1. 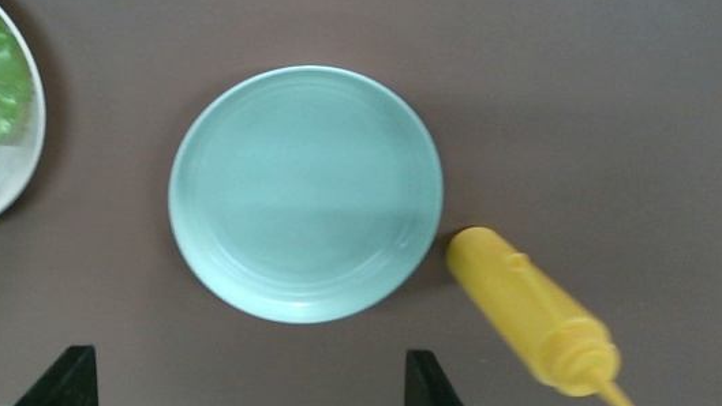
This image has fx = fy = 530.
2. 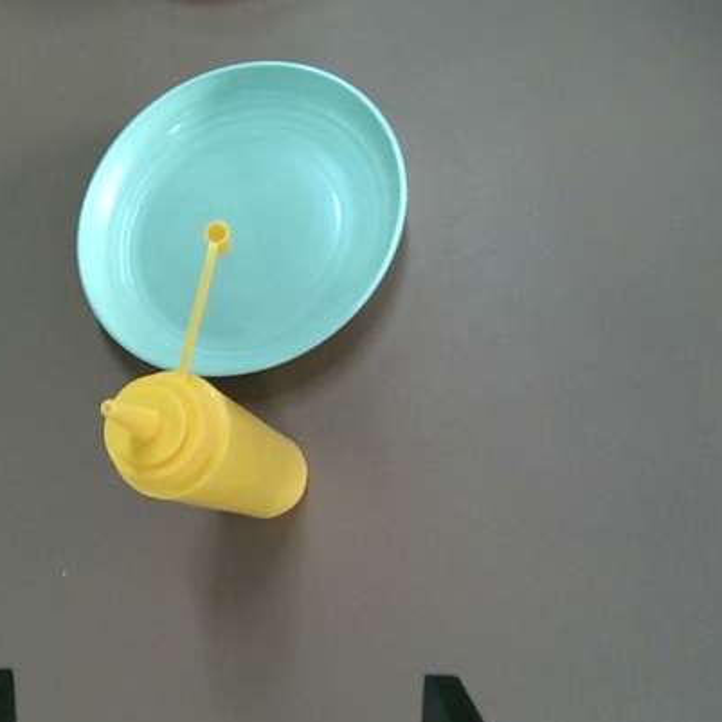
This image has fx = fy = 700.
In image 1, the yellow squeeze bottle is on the right.
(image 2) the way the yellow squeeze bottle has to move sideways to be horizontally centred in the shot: right.
